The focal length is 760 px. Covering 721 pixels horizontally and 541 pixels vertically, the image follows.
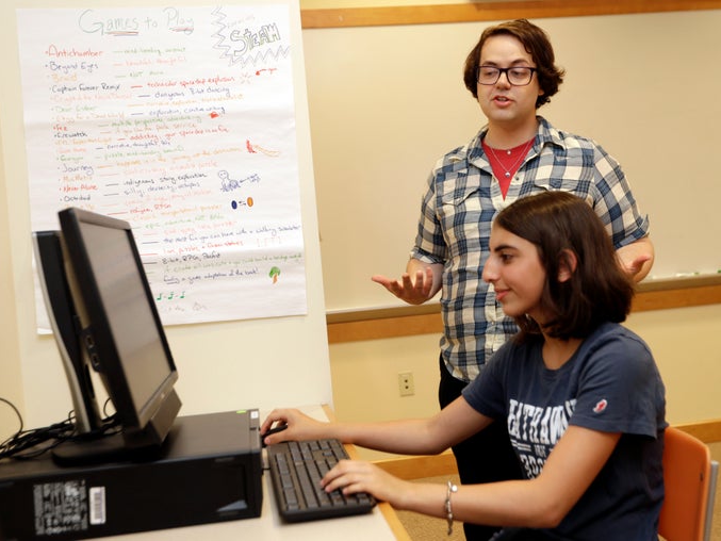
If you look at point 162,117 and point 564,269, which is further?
point 162,117

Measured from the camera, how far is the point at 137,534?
1.19 meters

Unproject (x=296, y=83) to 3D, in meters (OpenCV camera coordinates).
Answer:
(-0.18, -0.52, 2.09)

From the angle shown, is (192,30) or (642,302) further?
(642,302)

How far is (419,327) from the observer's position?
3.47 meters

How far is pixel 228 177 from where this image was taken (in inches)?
81.0

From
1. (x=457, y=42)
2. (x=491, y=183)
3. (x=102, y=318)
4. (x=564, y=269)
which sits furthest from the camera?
(x=457, y=42)

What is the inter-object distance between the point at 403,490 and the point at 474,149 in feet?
3.58

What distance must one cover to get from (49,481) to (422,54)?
271 centimetres

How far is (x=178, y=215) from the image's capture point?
2.03 meters

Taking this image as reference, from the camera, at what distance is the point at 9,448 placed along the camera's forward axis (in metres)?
1.35

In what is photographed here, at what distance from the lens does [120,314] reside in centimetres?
122

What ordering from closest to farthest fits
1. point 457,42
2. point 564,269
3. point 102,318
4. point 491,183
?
point 102,318 < point 564,269 < point 491,183 < point 457,42

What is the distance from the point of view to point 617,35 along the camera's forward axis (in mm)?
3572

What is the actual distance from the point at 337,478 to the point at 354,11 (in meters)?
2.58

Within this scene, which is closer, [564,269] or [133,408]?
[133,408]

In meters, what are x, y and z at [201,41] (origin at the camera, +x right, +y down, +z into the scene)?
(-0.43, -0.62, 2.04)

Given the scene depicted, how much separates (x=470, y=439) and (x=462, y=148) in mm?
782

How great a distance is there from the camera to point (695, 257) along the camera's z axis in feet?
12.1

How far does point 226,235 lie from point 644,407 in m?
1.21

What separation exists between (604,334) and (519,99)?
0.82 metres

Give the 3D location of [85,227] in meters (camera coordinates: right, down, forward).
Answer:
(-0.41, -0.06, 1.13)

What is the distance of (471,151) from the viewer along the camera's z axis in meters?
2.04
